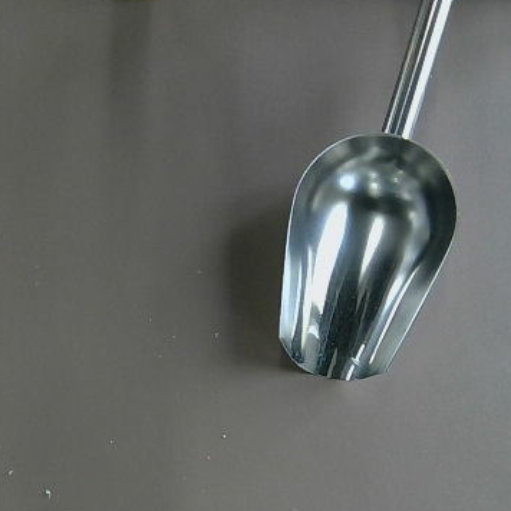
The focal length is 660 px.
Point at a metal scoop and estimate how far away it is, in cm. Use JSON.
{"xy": [373, 204], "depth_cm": 40.8}
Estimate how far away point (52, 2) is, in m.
0.46
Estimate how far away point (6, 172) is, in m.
0.44
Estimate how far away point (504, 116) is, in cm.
43.9
